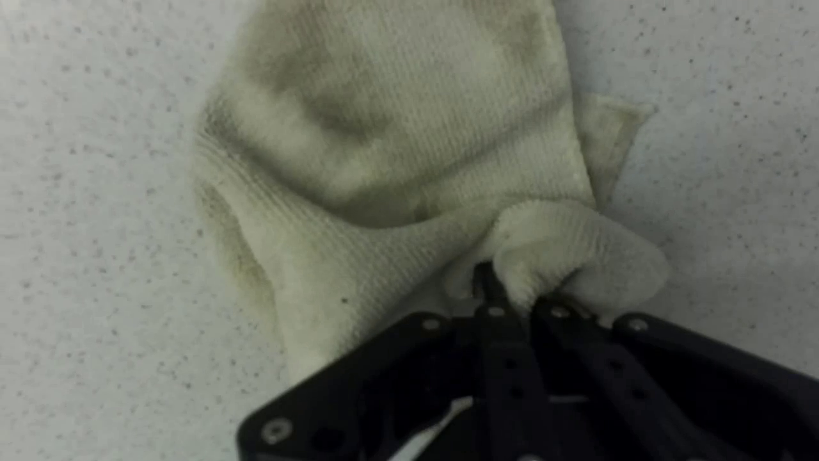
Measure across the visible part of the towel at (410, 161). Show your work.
Actual size ~ 15.6 cm
Endpoints: (199, 209), (647, 109)
Size in pixels = sqrt((647 - 199)**2 + (209 - 109)**2) = 459 px
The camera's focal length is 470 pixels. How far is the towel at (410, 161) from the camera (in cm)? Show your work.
Distance = focal length * actual size / size in pixels = 470 * 15.6 / 459 = 16.0 cm
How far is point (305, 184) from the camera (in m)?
0.158
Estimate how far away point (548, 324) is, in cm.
12.2
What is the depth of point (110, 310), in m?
0.168
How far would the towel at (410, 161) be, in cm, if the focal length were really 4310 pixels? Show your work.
Distance = focal length * actual size / size in pixels = 4310 * 15.6 / 459 = 146.5 cm
